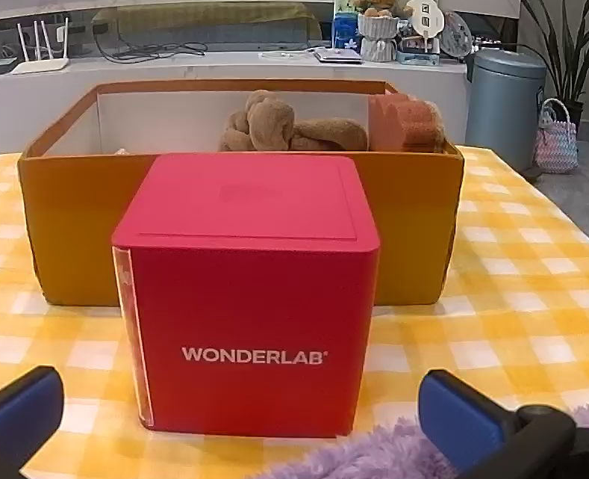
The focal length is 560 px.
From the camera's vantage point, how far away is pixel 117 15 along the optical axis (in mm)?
1877

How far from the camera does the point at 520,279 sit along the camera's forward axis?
439mm

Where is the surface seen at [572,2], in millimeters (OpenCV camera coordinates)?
(1144, -949, 1926)

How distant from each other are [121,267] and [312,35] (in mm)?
1908

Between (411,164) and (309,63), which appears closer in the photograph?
(411,164)

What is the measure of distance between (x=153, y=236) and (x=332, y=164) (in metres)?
0.126

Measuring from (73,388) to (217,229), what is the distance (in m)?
0.151

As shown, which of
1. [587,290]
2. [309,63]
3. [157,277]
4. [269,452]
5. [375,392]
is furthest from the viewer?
[309,63]

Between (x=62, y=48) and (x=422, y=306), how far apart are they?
1877mm

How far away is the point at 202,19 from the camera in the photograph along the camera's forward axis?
192.1 centimetres

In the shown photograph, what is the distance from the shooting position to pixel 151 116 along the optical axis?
1.737 ft

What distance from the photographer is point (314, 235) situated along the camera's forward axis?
0.249 meters

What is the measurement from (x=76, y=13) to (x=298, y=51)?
0.844 m

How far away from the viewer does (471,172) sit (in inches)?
25.63

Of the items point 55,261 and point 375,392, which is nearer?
point 375,392

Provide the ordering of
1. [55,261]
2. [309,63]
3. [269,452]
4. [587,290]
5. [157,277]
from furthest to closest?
[309,63]
[587,290]
[55,261]
[269,452]
[157,277]

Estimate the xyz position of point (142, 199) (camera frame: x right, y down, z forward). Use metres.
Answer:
(-0.077, -0.020, 0.276)

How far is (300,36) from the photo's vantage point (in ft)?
6.506

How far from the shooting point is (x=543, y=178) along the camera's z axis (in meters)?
1.786

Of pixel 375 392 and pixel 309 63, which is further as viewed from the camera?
pixel 309 63

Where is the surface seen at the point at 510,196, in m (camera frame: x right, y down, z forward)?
(0.242, -0.047, 0.592)

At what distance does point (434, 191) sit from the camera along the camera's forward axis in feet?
1.193

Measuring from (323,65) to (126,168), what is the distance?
1557 mm
